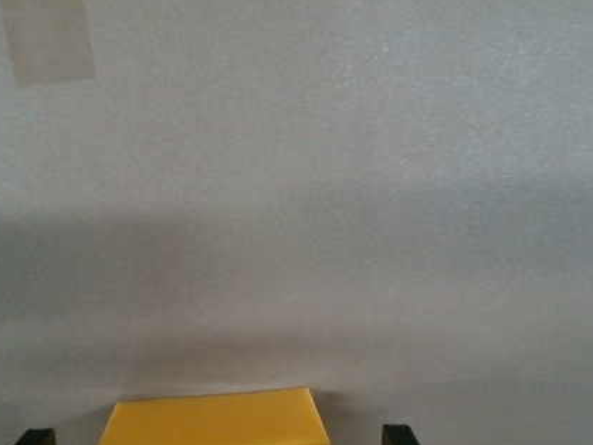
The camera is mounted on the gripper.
Report the point-to-point distance between the surface at (253, 46) and the surface at (247, 401). No need to be exact. Straight line: 11cm.
Estimate the camera's range to the surface at (260, 251). No need to be exact. Looks like 17cm.
How far is the surface at (124, 223) from the surface at (494, 292)? No need to be exact. Somewhere around 12cm.
How far into the scene is the surface at (494, 292), counting from the camera? No need to be exact. About 19cm from the camera.
Between the surface at (260, 251) and the surface at (451, 346), what's the distance? No need to be exact. Best guess: 7cm.
How far back from the lens is the surface at (124, 223)? No need to be exact. It's about 17cm away.
